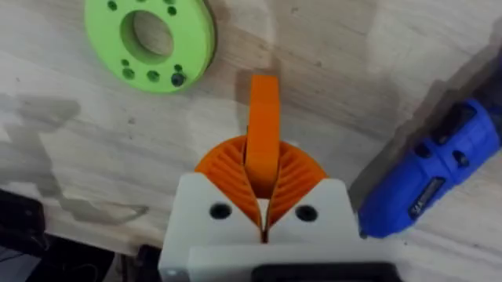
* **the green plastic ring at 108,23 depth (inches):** 7.8
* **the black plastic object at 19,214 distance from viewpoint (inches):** 14.0
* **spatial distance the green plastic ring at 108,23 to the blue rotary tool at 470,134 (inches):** 10.5
